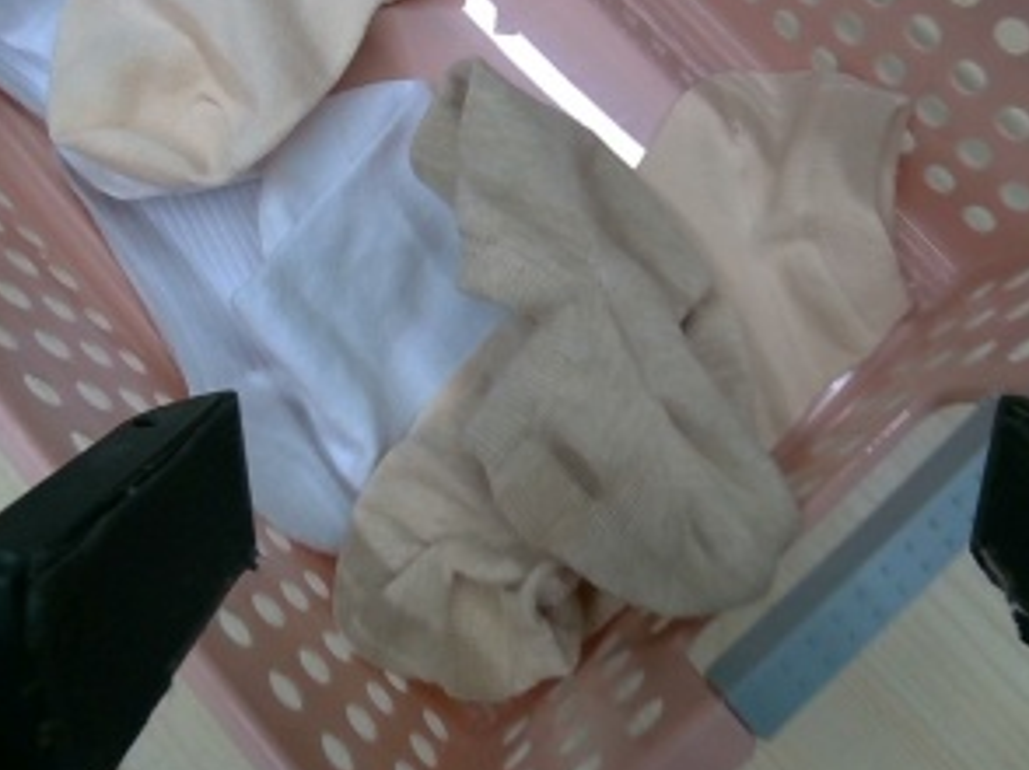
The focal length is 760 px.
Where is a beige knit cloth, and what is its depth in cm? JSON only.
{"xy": [586, 470], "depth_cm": 17.3}
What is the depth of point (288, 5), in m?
0.198
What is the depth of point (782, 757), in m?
0.207
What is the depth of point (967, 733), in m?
0.209
